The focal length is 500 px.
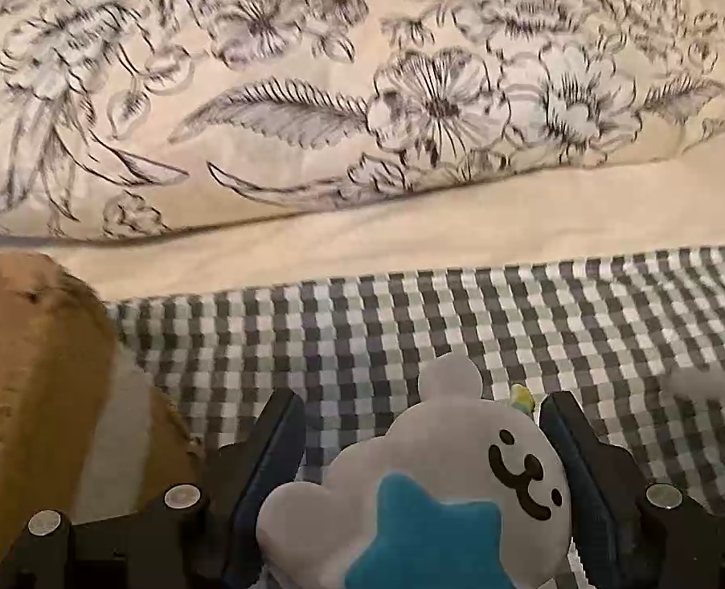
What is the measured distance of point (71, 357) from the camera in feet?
0.433

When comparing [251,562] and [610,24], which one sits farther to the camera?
[610,24]

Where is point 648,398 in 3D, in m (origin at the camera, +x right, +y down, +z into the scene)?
(0.158, 0.061, 0.241)

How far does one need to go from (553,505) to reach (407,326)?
0.726ft

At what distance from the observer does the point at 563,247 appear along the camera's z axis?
32.8cm

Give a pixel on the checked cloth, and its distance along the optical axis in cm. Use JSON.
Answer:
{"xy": [440, 319], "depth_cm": 29.9}

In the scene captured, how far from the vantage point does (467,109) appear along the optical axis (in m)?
0.332

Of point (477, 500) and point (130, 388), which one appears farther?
point (130, 388)

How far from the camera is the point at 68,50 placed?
0.976ft

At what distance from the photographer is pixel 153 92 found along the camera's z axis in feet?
1.005

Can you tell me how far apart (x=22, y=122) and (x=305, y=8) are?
0.230m

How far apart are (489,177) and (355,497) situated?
0.342m

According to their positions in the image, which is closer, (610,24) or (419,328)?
(419,328)

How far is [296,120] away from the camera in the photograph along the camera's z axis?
0.322m

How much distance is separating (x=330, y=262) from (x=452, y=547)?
28.6 cm

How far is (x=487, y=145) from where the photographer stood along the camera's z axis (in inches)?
13.45

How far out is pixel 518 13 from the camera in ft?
1.120

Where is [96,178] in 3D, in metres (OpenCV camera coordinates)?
(-0.196, -0.081, 0.317)
